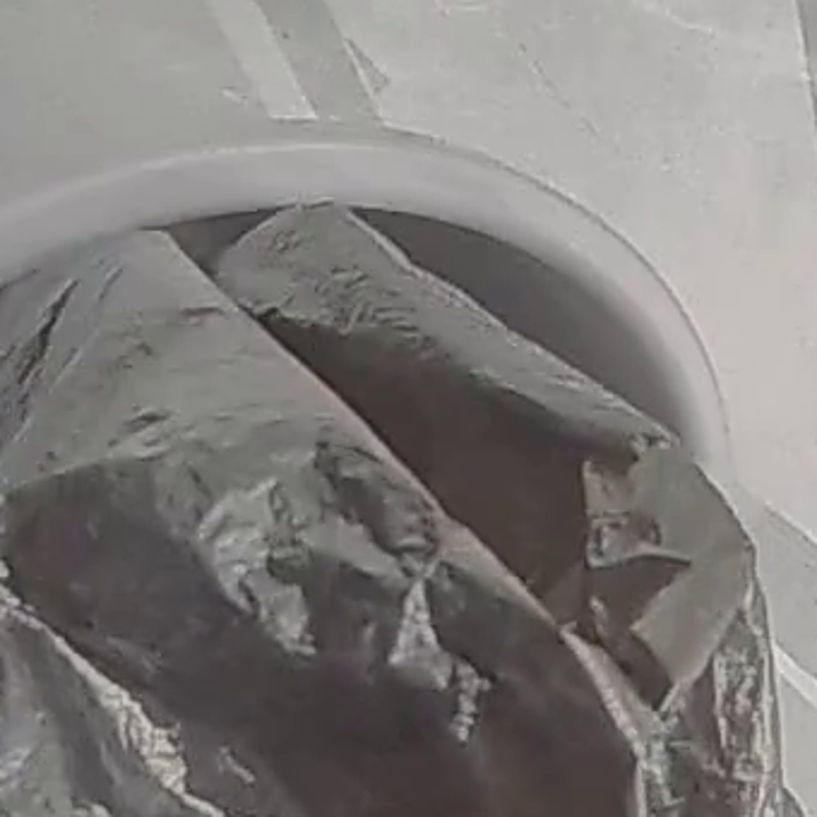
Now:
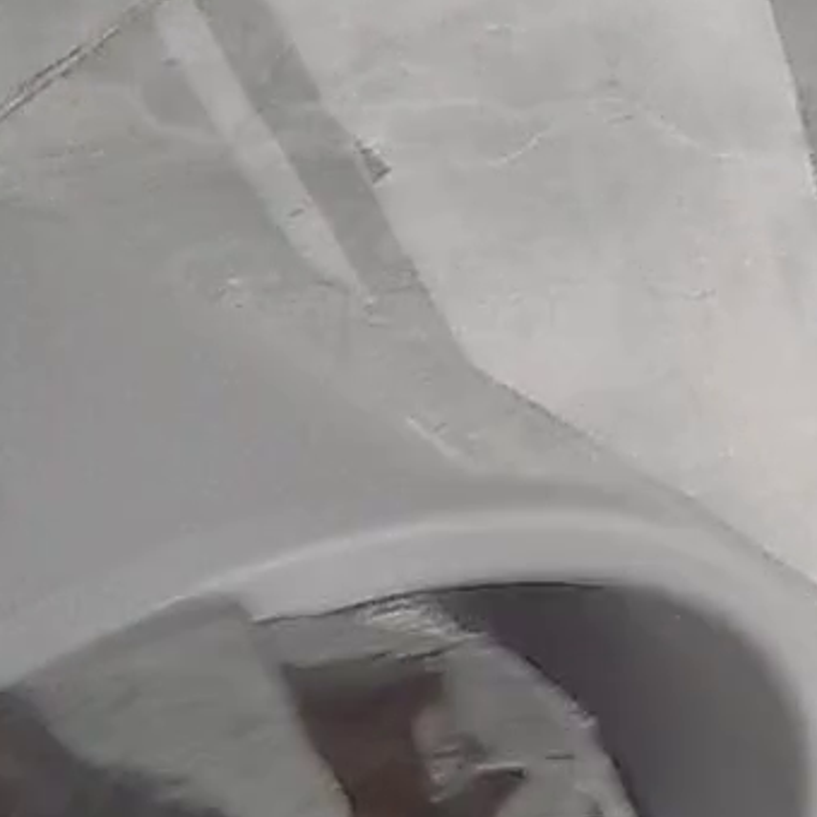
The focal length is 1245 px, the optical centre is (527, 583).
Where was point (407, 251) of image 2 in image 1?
[387, 83]
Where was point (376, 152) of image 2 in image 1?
out of view
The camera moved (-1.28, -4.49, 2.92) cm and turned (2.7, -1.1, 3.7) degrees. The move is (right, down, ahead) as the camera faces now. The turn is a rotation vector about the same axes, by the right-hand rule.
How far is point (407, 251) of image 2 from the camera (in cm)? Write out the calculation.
Match in image 1: (387, 83)
Lens distortion: too large to triangulate
Depth ~ 40.9 cm
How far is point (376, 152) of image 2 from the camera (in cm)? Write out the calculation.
Match in image 1: out of view, so can't triangulate
Depth ~ 38.4 cm
